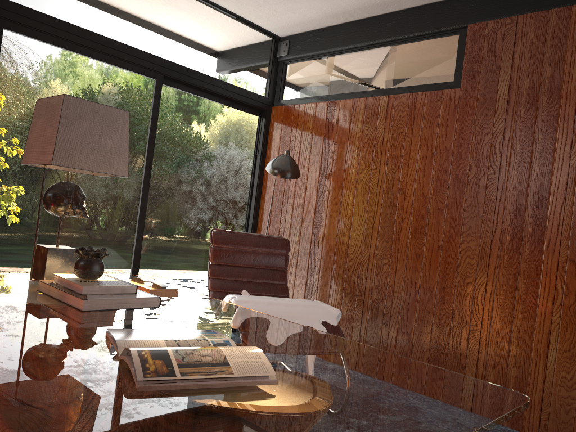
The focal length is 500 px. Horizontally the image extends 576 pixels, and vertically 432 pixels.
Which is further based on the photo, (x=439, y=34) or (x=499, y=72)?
(x=439, y=34)

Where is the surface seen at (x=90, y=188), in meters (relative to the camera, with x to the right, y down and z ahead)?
(-1.28, -0.18, 3.22)

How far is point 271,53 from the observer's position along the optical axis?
4.28 metres

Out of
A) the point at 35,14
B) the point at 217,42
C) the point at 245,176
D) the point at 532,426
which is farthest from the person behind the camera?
the point at 245,176

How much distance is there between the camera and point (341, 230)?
3.69m

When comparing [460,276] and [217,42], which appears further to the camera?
[217,42]

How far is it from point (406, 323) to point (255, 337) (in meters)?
2.01

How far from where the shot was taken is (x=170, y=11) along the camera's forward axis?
3.54 metres

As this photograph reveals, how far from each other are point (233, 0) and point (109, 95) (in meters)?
1.20

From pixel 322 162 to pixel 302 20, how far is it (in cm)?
113

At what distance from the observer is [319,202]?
3862mm

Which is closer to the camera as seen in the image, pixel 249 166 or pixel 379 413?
pixel 379 413

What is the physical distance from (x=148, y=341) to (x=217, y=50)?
122 inches

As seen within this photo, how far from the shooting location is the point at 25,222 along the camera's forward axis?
116 inches

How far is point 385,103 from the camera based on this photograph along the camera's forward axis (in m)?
3.54

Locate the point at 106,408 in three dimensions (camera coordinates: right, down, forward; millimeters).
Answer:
(-310, 327, 850)

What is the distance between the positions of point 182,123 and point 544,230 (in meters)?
2.54

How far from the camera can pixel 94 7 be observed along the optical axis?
3.15 m

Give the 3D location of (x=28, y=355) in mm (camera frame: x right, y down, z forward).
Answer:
(-557, 300, 1071)

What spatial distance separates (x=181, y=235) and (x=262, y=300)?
1.31 m

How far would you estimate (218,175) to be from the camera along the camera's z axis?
403 centimetres

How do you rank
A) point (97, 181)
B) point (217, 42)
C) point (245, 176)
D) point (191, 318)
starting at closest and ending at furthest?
point (191, 318), point (97, 181), point (217, 42), point (245, 176)

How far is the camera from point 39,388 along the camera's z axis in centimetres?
90
